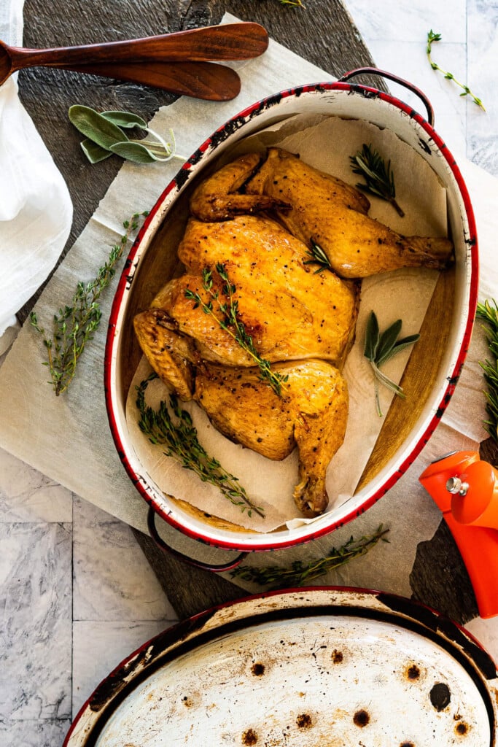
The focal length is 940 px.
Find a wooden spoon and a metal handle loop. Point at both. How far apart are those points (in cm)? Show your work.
Wooden spoon: at (173, 76), depth: about 79.3 cm
Metal handle loop: at (186, 557), depth: about 78.4 cm
Gap across the image: about 40.4 cm
Depth gap = 79.3 - 78.4 = 0.9 cm
Straight-line distance = sqrt(gap across the image^2 + depth gap^2) = sqrt(40.4^2 + 0.9^2) = 40.4 cm
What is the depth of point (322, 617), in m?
0.779
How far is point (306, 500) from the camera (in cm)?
77.4
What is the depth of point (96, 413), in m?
0.811
